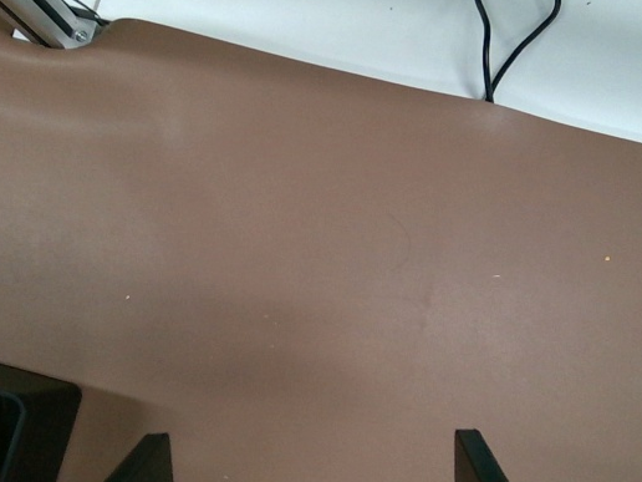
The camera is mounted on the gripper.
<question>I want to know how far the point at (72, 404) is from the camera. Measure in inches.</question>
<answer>17.8 in.</answer>
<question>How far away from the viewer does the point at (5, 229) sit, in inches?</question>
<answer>19.6 in.</answer>
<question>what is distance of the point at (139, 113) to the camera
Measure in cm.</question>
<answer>50.9 cm.</answer>
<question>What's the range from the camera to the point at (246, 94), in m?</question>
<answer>0.508 m.</answer>
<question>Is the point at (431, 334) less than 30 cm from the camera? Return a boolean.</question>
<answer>False</answer>
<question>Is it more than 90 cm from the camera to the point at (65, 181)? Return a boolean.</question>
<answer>False</answer>
